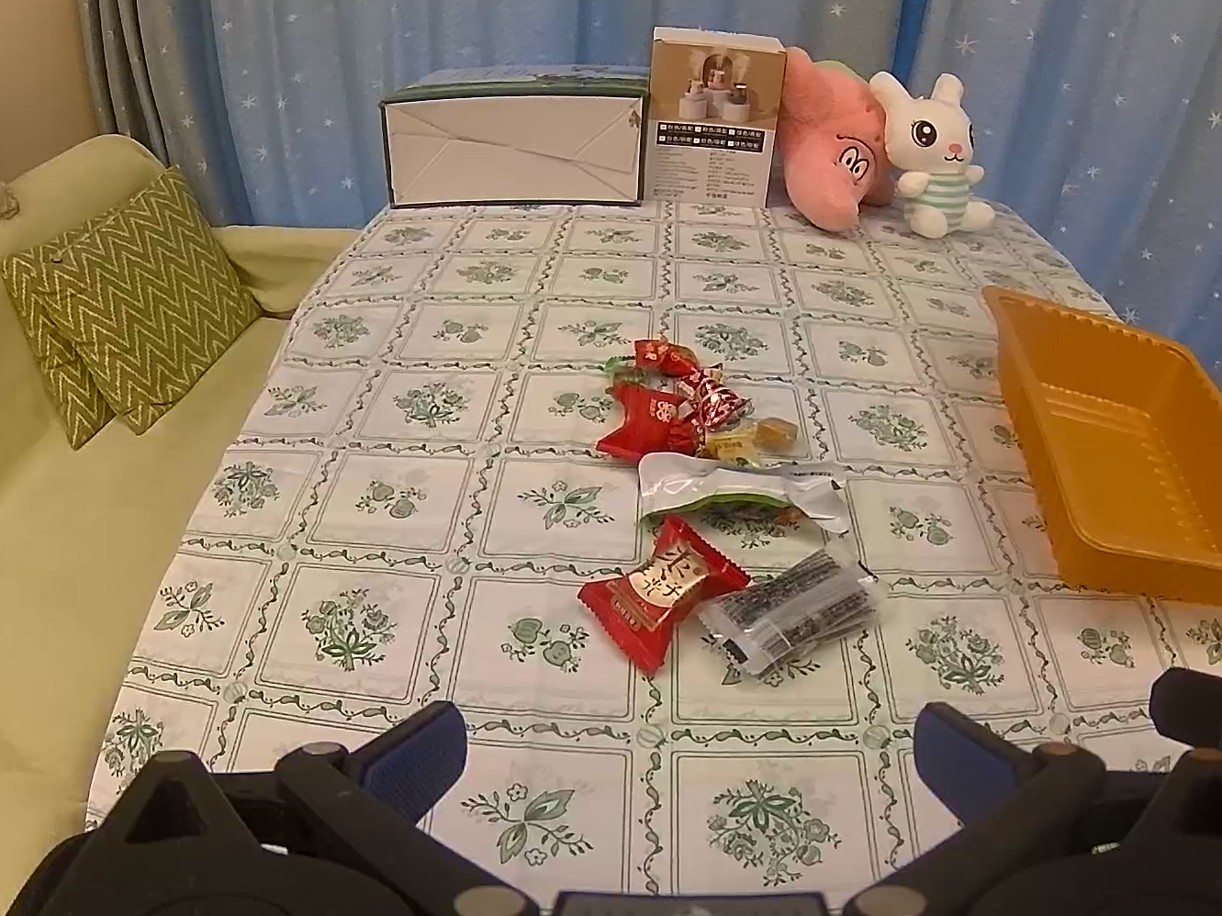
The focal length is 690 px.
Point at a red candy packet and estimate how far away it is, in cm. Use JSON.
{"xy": [657, 590], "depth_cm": 31.0}
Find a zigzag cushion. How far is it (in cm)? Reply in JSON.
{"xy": [131, 303], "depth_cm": 81.7}
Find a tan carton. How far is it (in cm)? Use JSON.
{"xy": [717, 117], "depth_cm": 60.8}
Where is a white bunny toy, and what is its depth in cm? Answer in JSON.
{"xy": [938, 161], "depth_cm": 61.6}
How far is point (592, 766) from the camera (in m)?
0.281
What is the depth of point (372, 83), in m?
0.884
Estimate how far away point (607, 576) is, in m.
0.347
